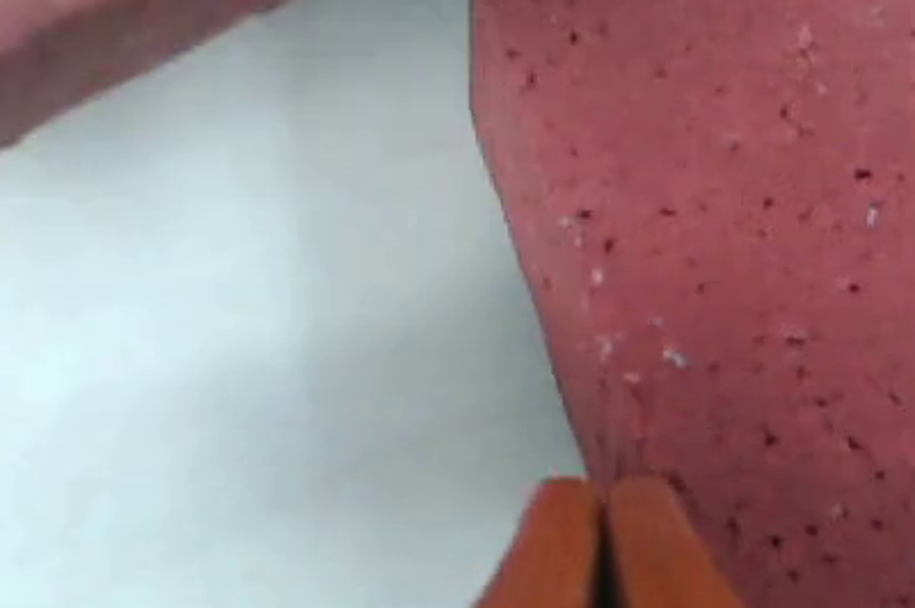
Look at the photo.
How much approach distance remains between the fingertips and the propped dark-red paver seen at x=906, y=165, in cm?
About 2.5 cm

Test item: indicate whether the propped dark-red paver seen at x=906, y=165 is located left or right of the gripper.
Right

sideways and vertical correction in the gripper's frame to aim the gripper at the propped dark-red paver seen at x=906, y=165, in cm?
Right 3.4 cm, then up 3.8 cm

